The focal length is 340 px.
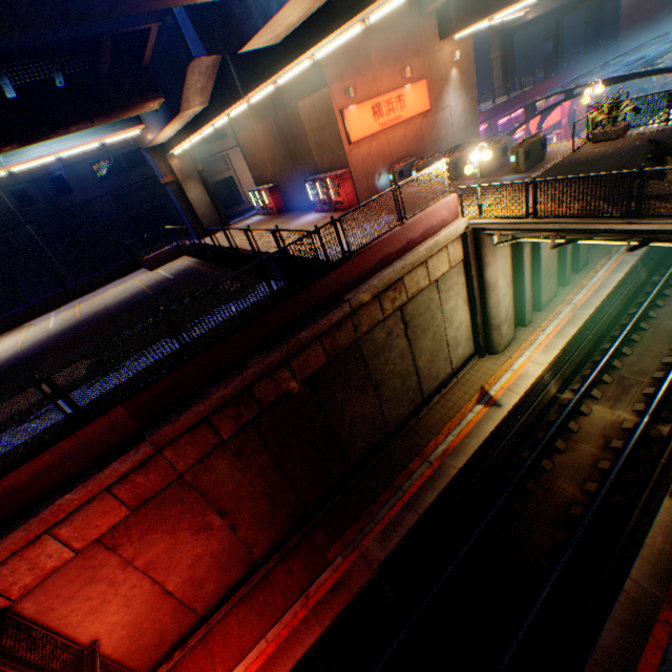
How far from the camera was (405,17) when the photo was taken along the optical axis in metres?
18.0

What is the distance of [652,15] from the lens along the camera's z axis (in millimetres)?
38812

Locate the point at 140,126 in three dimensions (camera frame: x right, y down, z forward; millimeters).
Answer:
(-11401, -12196, 19562)

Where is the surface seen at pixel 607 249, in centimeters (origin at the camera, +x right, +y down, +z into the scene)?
(1537, -491, 1903)

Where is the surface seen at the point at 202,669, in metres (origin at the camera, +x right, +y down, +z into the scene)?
(-3.57, 8.88, 8.95)

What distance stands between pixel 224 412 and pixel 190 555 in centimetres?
415

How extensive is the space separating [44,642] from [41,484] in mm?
3394

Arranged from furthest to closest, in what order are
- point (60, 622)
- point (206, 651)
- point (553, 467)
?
point (553, 467), point (206, 651), point (60, 622)

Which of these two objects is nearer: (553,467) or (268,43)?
(268,43)

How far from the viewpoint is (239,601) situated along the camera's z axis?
33.0 ft

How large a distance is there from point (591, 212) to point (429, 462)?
9128 mm

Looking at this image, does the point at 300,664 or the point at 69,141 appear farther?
the point at 69,141

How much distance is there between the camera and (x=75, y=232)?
108ft

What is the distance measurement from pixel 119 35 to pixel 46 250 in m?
25.4

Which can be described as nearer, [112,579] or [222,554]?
[112,579]

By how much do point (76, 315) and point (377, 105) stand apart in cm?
2078

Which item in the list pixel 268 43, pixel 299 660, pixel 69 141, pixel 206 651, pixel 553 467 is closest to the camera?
pixel 299 660

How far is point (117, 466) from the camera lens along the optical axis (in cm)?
709

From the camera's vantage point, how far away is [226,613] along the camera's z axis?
988 centimetres

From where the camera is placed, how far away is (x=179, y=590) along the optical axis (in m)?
9.02

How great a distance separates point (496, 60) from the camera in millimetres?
44281

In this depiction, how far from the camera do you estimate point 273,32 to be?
359 inches

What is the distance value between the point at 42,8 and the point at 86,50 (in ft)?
28.2
